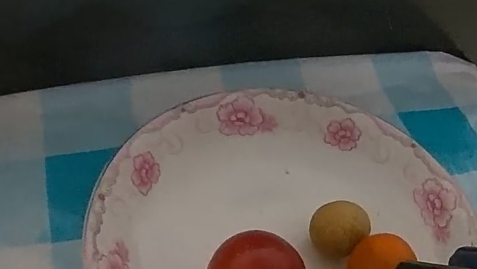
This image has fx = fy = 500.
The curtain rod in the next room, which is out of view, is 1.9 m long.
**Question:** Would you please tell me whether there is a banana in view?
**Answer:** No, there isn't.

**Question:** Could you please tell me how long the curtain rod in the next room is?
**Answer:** It is 1.9 m long.

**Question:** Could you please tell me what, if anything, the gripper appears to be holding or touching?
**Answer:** The gripper doesn't clearly appear to be holding anything, though only a dark part of what may be its tip shows at the lower right edge.

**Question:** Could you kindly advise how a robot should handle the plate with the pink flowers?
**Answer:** Grip it gently by the rim and keep it level, as it may be breakable and the round items on it could roll off.

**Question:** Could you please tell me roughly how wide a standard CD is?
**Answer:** A standard CD is about 12 centimetres in diameter.

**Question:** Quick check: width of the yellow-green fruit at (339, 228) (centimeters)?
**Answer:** 2.8cm

